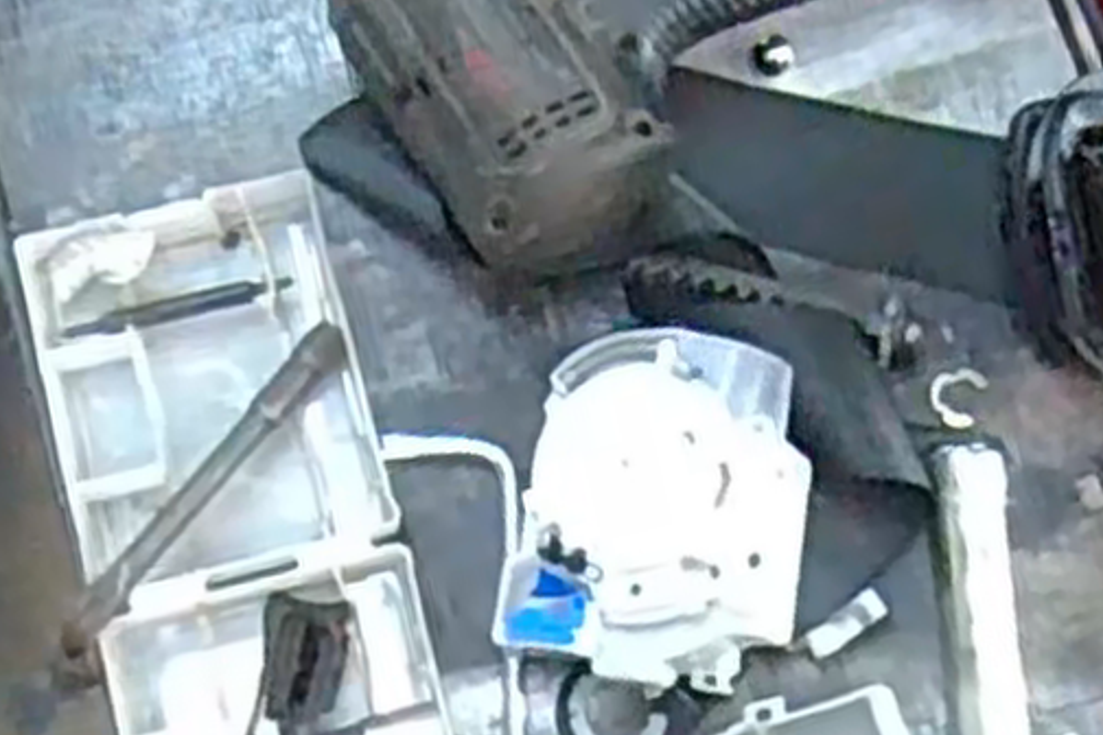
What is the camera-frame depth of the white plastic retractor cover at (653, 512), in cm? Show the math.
Opposite edges: (653, 328), (655, 691)
Physical size parallel to the image plane ≈ 9.7 cm
Size in the image = √((655 − 653)² + (691 − 328)²) = 363 px
Focal length ≈ 1650 px
Depth = focal length × physical size ÷ size in the image = 1650 × 9.7 ÷ 363 = 44.1 cm
